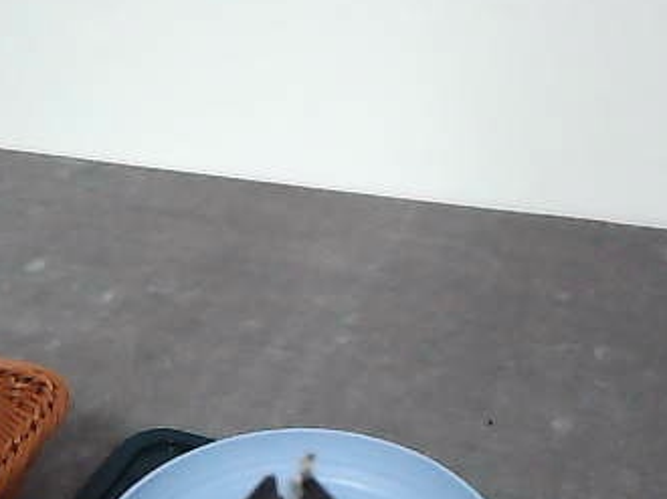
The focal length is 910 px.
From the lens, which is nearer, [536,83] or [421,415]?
[421,415]

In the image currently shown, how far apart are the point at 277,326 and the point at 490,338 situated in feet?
0.474

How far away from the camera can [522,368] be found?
584 millimetres

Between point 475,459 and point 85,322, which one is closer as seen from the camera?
point 475,459

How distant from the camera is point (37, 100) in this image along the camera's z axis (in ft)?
2.883

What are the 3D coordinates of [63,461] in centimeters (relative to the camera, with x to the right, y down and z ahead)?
(-15.2, 12.0, 50.0)

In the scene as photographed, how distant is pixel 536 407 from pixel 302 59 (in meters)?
0.375

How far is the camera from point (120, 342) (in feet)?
1.999

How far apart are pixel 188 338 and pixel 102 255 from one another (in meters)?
0.145

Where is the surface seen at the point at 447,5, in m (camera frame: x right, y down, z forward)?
(0.087, -0.187, 0.725)

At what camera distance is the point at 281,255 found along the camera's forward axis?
0.718 metres

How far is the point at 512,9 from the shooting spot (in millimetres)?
712

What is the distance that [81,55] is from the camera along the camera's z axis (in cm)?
84.4

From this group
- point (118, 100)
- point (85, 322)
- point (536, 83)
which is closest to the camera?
point (85, 322)

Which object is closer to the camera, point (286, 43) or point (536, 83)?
point (536, 83)

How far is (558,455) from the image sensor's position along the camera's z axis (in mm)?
510

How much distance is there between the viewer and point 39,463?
0.498 m

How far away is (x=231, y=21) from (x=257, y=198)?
151 mm

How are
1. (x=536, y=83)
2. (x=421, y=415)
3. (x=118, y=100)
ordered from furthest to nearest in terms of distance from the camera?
(x=118, y=100) > (x=536, y=83) > (x=421, y=415)

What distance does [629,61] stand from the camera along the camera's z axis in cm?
70.3

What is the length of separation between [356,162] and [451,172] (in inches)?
3.29

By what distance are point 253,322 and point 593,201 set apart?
31.0 cm

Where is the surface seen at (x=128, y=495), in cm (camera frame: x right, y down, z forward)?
(-10.0, 12.0, 43.2)
